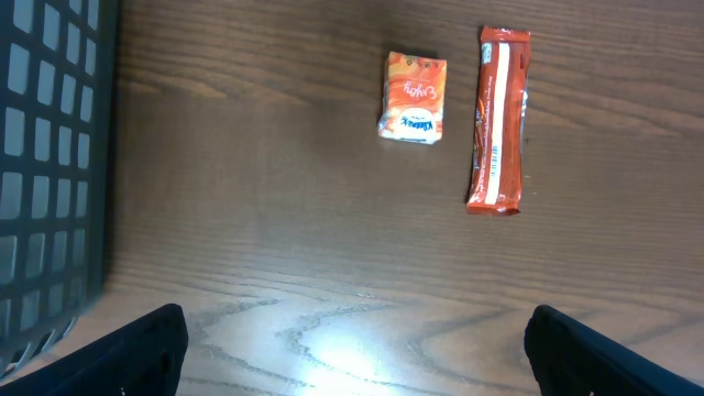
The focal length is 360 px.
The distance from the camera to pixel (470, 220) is 344 mm.
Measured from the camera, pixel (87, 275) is 284 mm away.
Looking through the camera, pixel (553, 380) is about 85 mm away.
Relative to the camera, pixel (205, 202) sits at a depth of 325 mm.
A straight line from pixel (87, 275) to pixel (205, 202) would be 106 mm long.
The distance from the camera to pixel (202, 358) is 321 mm.
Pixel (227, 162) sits 327 mm from the camera.
